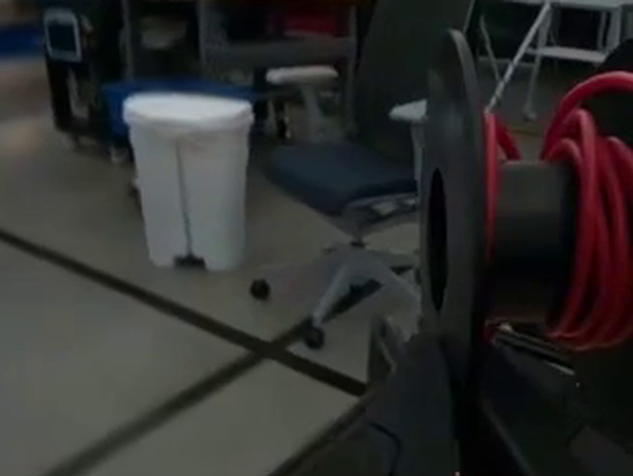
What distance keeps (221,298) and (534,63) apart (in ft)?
11.69

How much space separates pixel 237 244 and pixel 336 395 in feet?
3.20

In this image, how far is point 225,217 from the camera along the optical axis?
2.55 meters

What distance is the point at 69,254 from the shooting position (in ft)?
8.88

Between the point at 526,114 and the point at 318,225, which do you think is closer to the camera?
the point at 318,225

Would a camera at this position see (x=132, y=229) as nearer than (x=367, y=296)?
No

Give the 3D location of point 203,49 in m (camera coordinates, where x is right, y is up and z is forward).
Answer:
(-0.537, 0.914, 3.311)

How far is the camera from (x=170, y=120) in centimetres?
236.1

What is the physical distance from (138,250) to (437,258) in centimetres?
273.6

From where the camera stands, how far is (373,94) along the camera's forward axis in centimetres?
216.1

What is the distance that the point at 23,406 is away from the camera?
1806 mm

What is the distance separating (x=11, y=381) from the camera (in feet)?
6.29

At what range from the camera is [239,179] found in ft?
8.28

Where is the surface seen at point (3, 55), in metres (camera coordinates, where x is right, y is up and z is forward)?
(-2.409, 1.413, 5.473)

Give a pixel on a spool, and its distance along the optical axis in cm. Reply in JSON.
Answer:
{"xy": [563, 244], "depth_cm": 10.7}

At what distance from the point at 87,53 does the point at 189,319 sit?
207.9 centimetres

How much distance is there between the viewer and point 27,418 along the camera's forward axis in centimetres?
176.0
